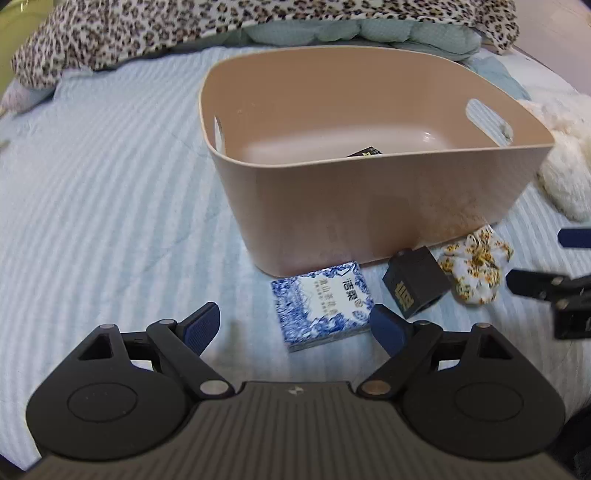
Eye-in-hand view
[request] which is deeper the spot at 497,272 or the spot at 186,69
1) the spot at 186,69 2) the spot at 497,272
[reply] 1)
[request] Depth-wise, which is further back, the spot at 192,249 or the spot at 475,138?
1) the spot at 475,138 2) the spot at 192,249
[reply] 1)
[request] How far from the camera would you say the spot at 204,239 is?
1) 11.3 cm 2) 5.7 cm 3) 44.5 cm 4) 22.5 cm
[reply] 4)
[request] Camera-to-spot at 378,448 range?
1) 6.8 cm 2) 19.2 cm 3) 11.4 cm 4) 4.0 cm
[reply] 4)
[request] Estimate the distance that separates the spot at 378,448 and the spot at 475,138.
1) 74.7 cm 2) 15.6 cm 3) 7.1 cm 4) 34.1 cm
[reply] 4)
